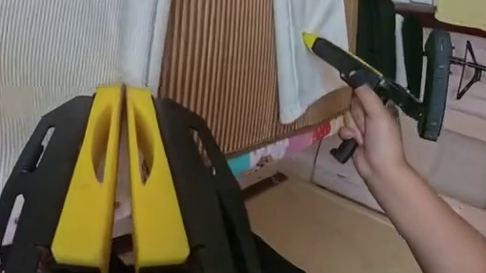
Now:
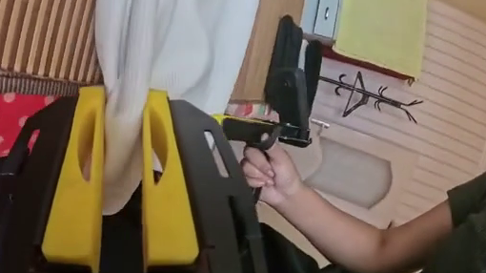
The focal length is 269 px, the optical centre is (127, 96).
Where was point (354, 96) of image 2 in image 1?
[467, 73]
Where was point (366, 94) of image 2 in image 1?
[478, 69]
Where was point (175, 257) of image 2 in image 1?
on the gripper
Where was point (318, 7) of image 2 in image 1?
out of view
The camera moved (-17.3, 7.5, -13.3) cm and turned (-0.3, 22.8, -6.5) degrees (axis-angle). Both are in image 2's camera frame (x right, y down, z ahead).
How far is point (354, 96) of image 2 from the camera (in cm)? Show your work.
Same point in image 1: (467, 73)
Lens distortion: too large to triangulate
Depth by eye ≈ 197.6 cm
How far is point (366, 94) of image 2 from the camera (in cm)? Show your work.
Same point in image 1: (478, 69)
Lens distortion: too large to triangulate
Depth by eye ≈ 187.8 cm
